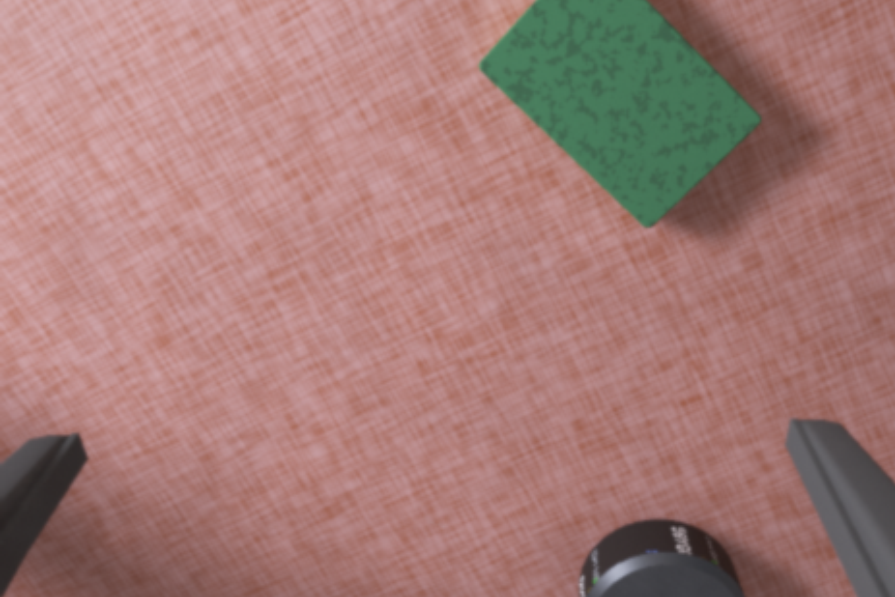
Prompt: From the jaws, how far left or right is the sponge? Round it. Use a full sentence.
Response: The arm's lateral step to align the jaws with the sponge is 6 cm to the right.

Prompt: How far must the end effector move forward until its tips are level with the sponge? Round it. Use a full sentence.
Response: In the pointing direction, the distance still to close between the jaws and the sponge is 24 cm.

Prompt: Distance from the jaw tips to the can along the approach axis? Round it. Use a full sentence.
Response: The along-axis distance from the fingertips to the can works out to 18 cm.

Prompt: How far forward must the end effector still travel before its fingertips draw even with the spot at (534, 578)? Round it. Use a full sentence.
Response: The forward distance from the fingertips along the gripper's axis to the spot at (534, 578) is 21 cm.

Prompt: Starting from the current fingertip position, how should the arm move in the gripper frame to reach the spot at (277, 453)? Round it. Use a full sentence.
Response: My fingers reach the spot at (277, 453) once I move 11 cm to the left, 22 cm down and 23 cm forward.

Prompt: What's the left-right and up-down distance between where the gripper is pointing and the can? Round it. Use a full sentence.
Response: The end effector points straight at the can after shifting 9 cm to the right and 25 cm down.

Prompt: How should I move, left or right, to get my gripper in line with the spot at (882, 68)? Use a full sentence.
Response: In this image, the spot at (882, 68) sits on the gripper's right.

